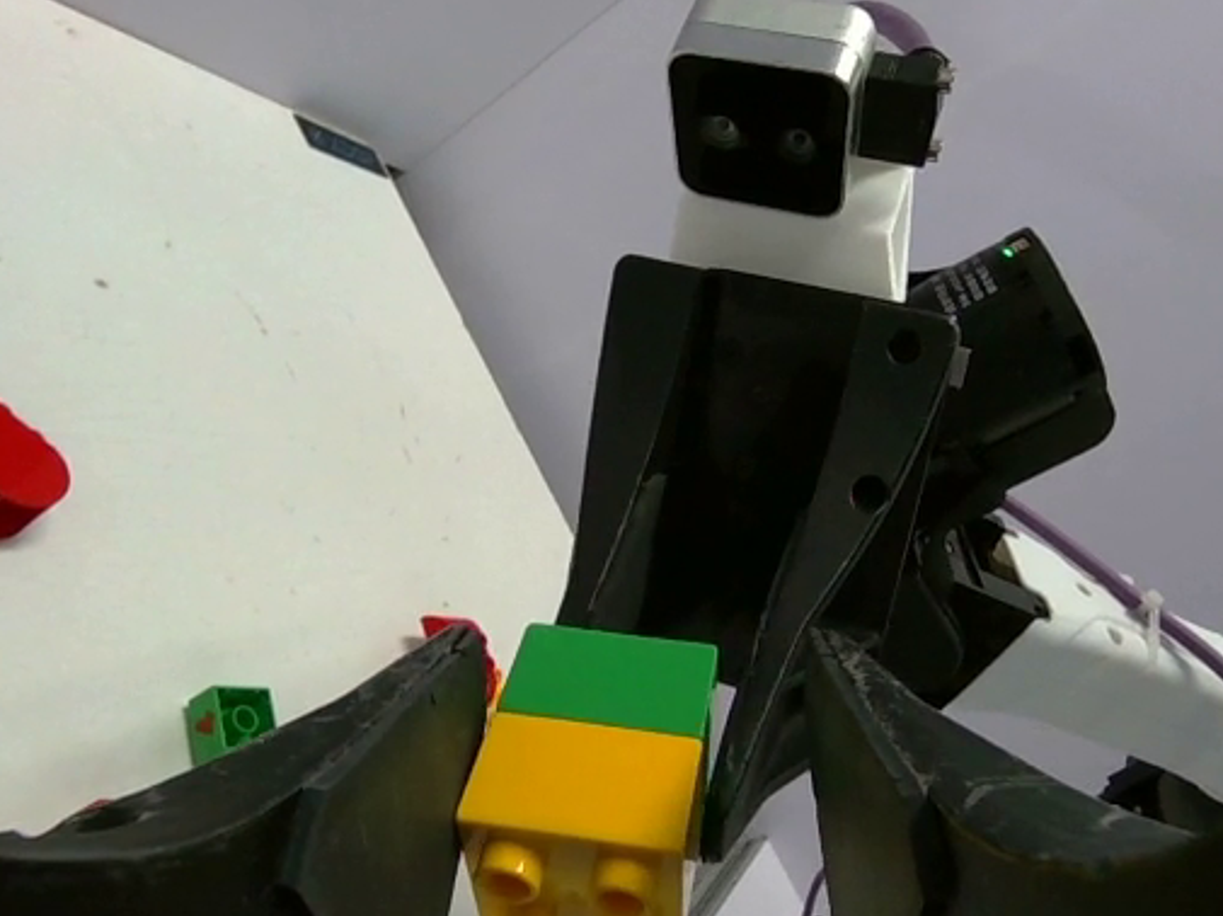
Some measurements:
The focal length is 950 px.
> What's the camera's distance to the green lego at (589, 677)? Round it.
Relative to the camera, the green lego at (589, 677) sits at a depth of 6 inches.
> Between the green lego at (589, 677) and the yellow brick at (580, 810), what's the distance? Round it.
As the crow flies, the green lego at (589, 677) to the yellow brick at (580, 810) is 1 inch.
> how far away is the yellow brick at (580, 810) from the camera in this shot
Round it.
The depth of the yellow brick at (580, 810) is 5 inches.
